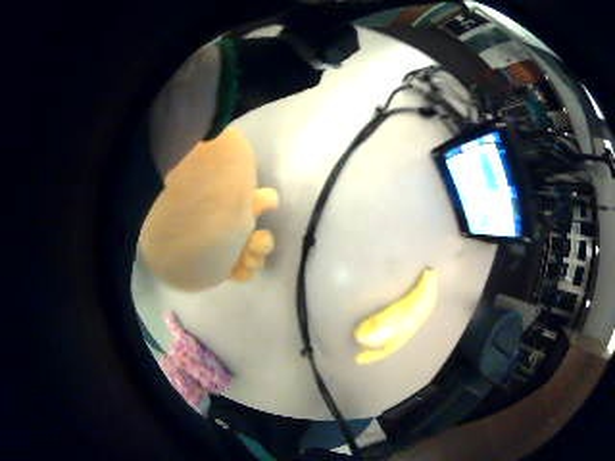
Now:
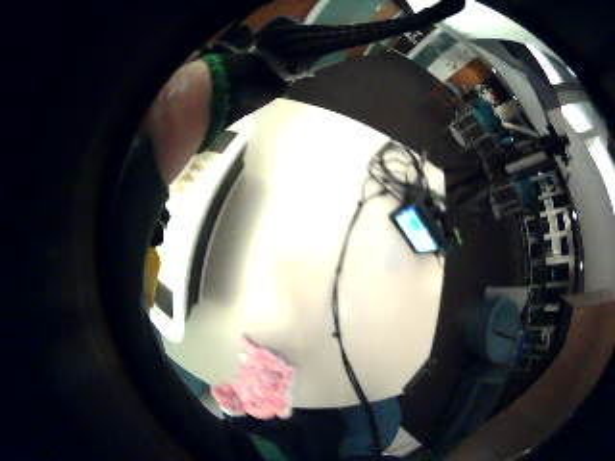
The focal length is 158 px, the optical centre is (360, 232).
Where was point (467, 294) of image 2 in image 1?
hidden
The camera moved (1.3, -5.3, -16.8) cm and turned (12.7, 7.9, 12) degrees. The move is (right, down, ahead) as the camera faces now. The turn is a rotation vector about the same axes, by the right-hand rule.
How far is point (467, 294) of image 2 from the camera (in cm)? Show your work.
Same point in image 1: hidden, so can't triangulate
Estimated depth ~ 156.1 cm
